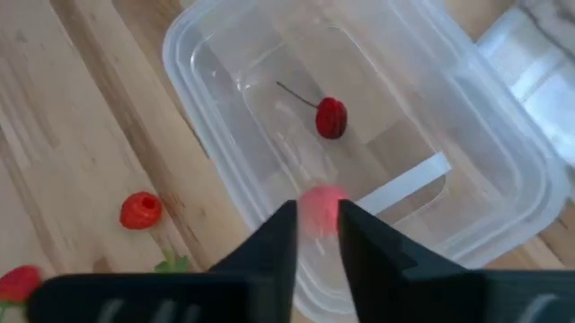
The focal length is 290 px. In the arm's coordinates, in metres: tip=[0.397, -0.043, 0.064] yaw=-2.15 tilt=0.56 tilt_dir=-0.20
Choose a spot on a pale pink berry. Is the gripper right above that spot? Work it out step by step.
Pale pink berry: pixel (321, 208)
Where the gripper would land: (335, 210)
Error right in the image ≈ -0.009 m
Error up in the image ≈ 0.001 m
Image right, in the arm's axes = (cos(yaw), sin(yaw)) = (cos(-2.15), sin(-2.15)) = (-0.547, -0.837)
Image up, in the arm's axes = (-sin(yaw), cos(yaw)) = (0.837, -0.547)
Move = error right × image right + error up × image up = -0.009 × (-0.547, -0.837) + 0.001 × (0.837, -0.547) = (0.006, 0.007) m
Target = tip + move = (0.397, -0.043) + (0.006, 0.007) = (0.403, -0.036) m
Length of the move = √(0.006² + 0.007²) = 0.009 m
Lined up (within 0.02 m)? 0.009 < 0.02, so yes
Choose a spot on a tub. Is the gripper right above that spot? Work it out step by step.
Tub: pixel (503, 223)
Where the gripper would land: (335, 210)
Error right in the image ≈ 0.071 m
Error up in the image ≈ -0.005 m
Image right, in the arm's axes = (cos(yaw), sin(yaw)) = (cos(-2.15), sin(-2.15)) = (-0.547, -0.837)
Image up, in the arm's axes = (-sin(yaw), cos(yaw)) = (0.837, -0.547)
Move = error right × image right + error up × image up = 0.071 × (-0.547, -0.837) + (-0.005) × (0.837, -0.547) = (-0.043, -0.057) m
Target = tip + move = (0.397, -0.043) + (-0.043, -0.057) = (0.354, -0.100) m
Length of the move = √((-0.043)² + (-0.057)²) = 0.071 m
Lined up (within 0.02 m)? 0.071 ≥ 0.02, so no
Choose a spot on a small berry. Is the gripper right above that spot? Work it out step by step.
Small berry: pixel (142, 209)
Where the gripper would land: (335, 210)
Error right in the image ≈ -0.121 m
Error up in the image ≈ -0.001 m
Image right, in the arm's axes = (cos(yaw), sin(yaw)) = (cos(-2.15), sin(-2.15)) = (-0.547, -0.837)
Image up, in the arm's axes = (-sin(yaw), cos(yaw)) = (0.837, -0.547)
Move = error right × image right + error up × image up = -0.121 × (-0.547, -0.837) + (-0.001) × (0.837, -0.547) = (0.065, 0.102) m
Target = tip + move = (0.397, -0.043) + (0.065, 0.102) = (0.462, 0.059) m
Length of the move = √(0.065² + 0.102²) = 0.121 m
Lined up (within 0.02 m)? 0.121 ≥ 0.02, so no
